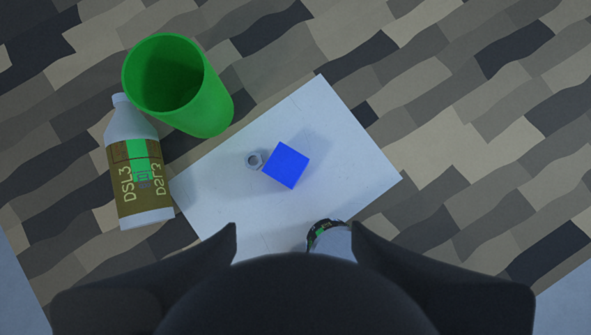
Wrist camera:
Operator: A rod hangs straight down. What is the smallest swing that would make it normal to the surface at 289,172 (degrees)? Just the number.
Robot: 0
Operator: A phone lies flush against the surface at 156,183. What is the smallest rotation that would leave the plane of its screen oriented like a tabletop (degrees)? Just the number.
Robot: 63
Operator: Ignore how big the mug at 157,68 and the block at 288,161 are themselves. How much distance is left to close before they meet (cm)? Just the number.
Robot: 8.9
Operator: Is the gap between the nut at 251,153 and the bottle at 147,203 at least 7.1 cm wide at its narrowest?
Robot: Yep.
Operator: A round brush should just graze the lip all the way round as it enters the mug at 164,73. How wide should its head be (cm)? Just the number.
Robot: 9.0
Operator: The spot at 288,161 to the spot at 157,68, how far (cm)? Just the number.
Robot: 20.9
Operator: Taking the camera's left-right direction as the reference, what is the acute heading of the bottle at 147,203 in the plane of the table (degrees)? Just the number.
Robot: 75
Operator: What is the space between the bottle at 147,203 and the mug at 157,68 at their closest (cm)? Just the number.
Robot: 2.6
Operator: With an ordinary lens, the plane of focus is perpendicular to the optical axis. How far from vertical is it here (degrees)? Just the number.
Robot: 84
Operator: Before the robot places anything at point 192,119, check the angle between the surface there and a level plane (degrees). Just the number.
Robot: 89
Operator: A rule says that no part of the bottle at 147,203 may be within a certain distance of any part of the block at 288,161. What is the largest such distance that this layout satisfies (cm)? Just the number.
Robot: 13.8
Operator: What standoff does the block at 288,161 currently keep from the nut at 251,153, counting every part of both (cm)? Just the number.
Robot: 1.1
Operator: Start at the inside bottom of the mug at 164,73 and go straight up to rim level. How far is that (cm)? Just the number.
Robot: 12.2
